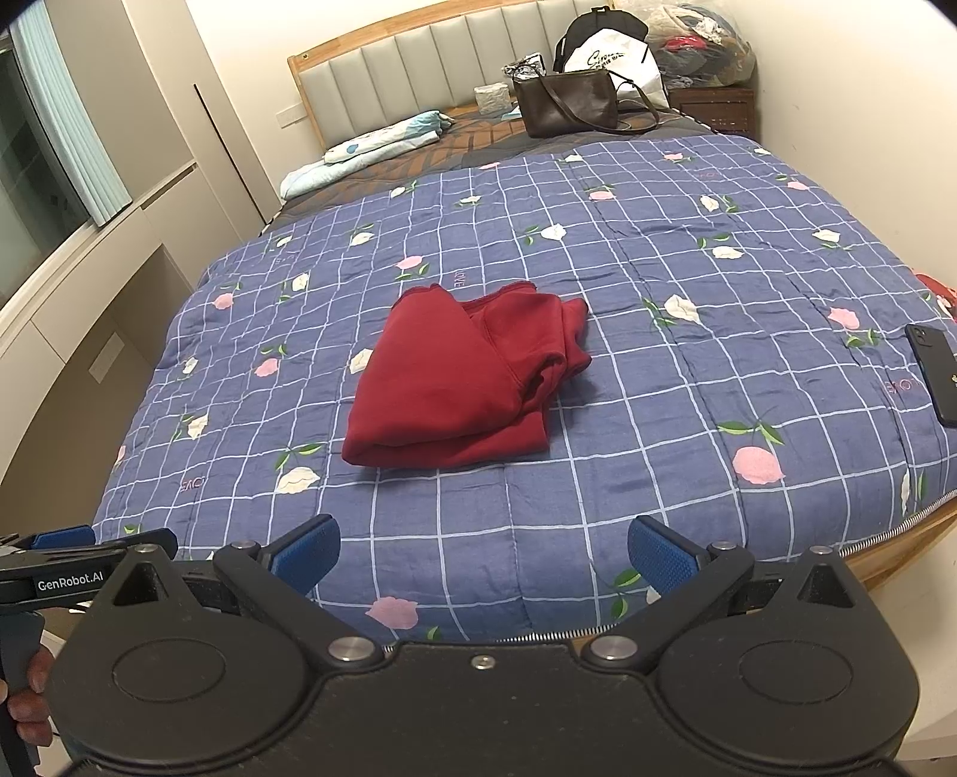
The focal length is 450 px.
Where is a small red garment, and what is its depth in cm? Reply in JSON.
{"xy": [460, 381], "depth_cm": 43.5}
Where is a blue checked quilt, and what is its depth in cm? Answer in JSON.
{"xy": [752, 400], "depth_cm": 39.3}
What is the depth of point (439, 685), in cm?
4.9
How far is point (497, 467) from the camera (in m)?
0.430
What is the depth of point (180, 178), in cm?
134.8
